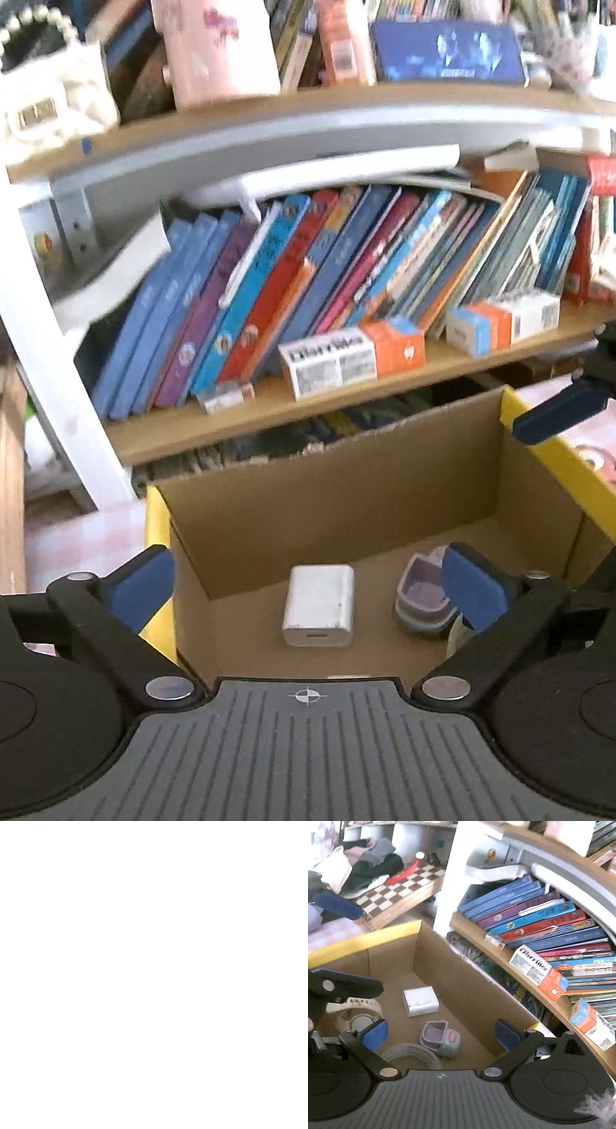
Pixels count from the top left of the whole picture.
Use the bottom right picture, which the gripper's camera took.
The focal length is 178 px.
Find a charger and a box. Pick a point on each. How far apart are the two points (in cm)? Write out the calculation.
Charger: at (420, 1001), depth ≈ 28.2 cm
Box: at (470, 987), depth ≈ 24.8 cm
Gap in the image plane ≈ 7.8 cm
Depth gap = 28.2 − 24.8 = 3.4 cm
Distance = √(gap in the image plane² + depth gap²) = √(7.8² + 3.4²) = 8.5 cm
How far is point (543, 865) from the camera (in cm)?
40.4
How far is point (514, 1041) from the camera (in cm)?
10.2
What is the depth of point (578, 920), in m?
0.28
